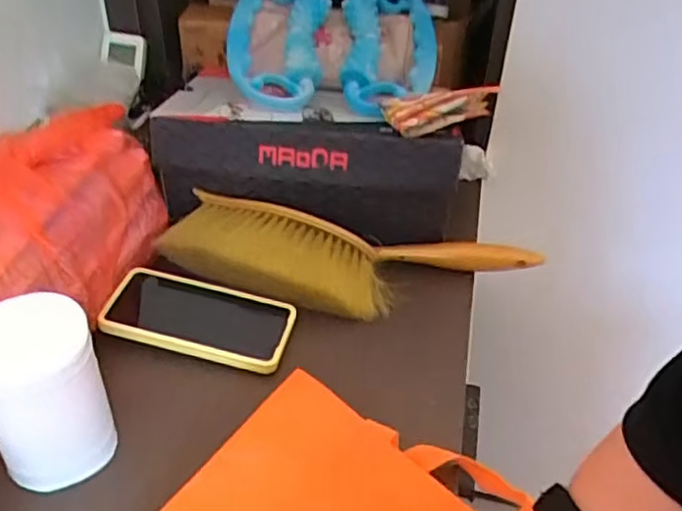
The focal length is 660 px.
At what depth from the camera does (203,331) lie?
0.662 metres

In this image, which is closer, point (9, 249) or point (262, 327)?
point (9, 249)

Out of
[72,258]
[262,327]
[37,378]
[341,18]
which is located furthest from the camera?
[341,18]

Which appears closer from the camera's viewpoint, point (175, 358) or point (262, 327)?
point (175, 358)

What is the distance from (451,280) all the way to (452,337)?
0.064 metres

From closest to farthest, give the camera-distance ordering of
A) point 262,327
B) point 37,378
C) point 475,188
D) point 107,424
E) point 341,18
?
point 37,378 < point 107,424 < point 262,327 < point 341,18 < point 475,188

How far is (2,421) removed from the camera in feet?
1.454

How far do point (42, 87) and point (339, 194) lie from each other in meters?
0.363

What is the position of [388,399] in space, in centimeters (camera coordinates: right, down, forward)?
(5.1, 15.7, 71.9)

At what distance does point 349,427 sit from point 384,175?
0.257 m

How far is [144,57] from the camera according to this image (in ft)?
2.741

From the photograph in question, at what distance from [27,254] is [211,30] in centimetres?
37.9

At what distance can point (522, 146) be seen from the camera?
0.882 meters

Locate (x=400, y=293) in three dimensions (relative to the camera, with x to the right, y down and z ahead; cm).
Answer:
(6.2, 4.0, 68.3)

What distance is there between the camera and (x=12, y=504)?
1.550 ft

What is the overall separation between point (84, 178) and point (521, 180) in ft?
1.898

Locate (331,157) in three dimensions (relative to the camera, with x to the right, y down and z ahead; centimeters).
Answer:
(-1.0, -9.6, 64.7)

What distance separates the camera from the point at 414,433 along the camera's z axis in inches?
29.03

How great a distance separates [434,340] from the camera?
0.712 m

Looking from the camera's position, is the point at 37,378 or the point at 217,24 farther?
the point at 217,24

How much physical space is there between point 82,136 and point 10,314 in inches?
9.17

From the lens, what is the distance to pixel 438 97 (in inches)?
25.51

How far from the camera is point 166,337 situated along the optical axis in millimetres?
587
